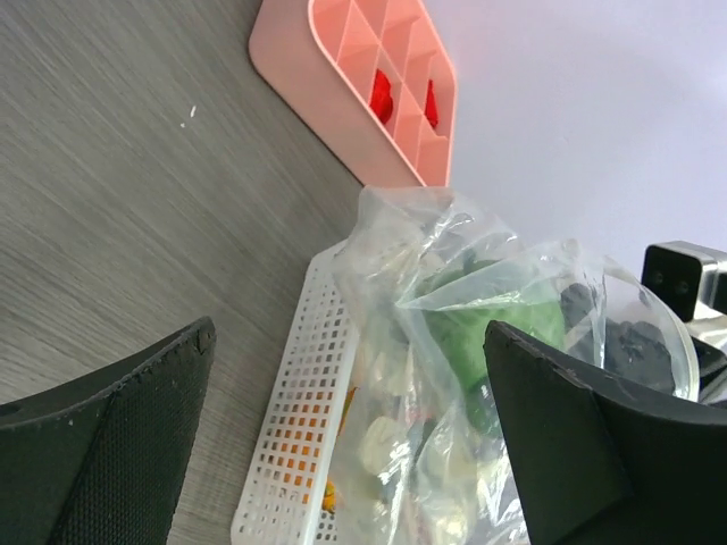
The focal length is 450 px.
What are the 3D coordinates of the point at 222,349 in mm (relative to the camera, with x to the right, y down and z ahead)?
(-117, 61, 366)

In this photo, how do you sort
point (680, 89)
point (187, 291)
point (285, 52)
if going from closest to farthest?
point (187, 291)
point (285, 52)
point (680, 89)

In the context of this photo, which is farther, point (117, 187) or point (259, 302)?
point (259, 302)

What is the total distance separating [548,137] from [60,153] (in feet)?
2.17

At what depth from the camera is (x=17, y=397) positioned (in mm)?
244

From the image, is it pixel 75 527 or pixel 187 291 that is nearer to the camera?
pixel 75 527

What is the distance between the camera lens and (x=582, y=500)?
88 millimetres

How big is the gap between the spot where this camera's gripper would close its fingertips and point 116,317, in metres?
0.22

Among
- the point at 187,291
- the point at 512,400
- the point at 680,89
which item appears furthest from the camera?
the point at 680,89

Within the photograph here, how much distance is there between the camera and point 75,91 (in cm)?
28.1

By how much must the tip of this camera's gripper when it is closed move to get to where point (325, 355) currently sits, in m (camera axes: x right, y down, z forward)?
(-0.029, 0.049, 0.220)

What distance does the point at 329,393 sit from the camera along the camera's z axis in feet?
1.12

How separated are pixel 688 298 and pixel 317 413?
0.26 meters

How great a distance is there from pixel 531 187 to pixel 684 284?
561mm

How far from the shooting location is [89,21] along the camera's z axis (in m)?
0.29

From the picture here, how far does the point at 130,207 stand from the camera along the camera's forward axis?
30.7 cm

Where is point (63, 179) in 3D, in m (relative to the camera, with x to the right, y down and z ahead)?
(-0.186, -0.058, 0.271)

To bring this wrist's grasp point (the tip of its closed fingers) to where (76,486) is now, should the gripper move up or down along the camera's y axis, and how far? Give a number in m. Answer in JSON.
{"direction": "down", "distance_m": 0.018}

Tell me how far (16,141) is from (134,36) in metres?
0.12

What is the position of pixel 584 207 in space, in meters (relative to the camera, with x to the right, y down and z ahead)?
(0.393, -0.121, 0.792)

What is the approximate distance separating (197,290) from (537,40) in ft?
1.80

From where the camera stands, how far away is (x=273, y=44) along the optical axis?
0.39 meters

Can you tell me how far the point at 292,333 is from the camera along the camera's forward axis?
0.43 m

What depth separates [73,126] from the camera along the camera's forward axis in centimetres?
27.8

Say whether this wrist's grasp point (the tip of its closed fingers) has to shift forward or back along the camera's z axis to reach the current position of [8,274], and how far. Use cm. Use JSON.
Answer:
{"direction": "forward", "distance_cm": 9.5}

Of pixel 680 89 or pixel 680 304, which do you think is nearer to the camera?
pixel 680 304

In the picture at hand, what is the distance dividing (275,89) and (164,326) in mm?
254
